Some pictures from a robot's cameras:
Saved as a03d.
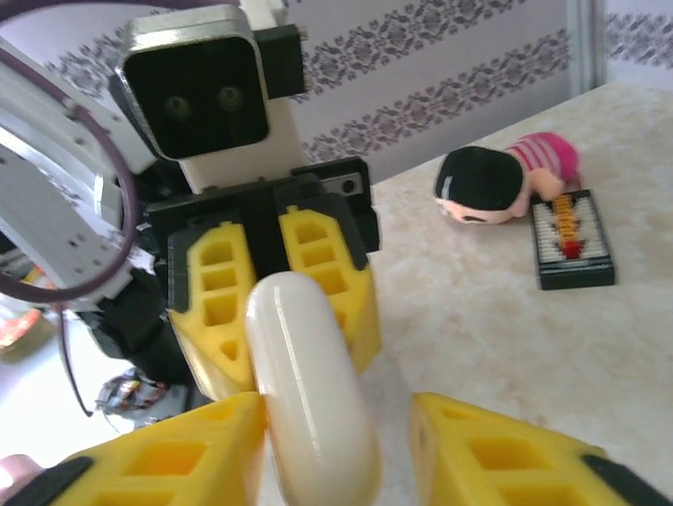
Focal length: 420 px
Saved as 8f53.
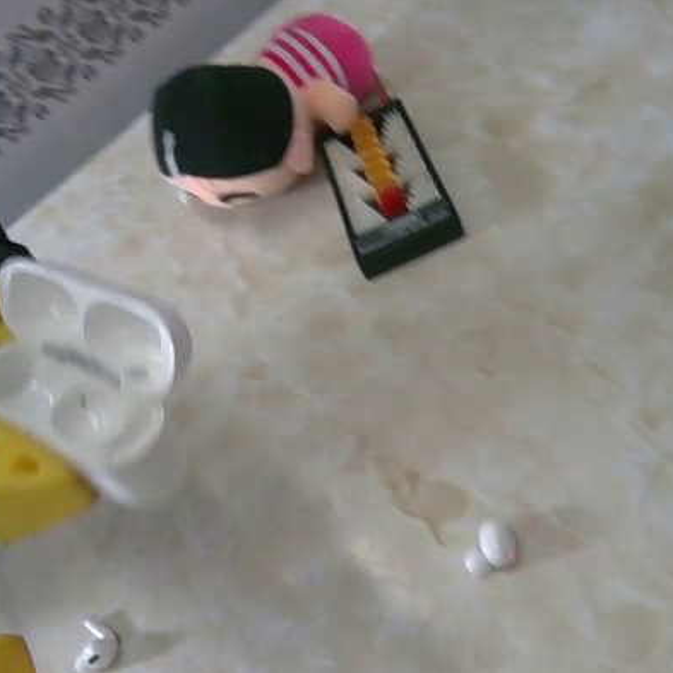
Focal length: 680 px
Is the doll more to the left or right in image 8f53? Left.
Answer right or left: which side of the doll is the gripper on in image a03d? Left.
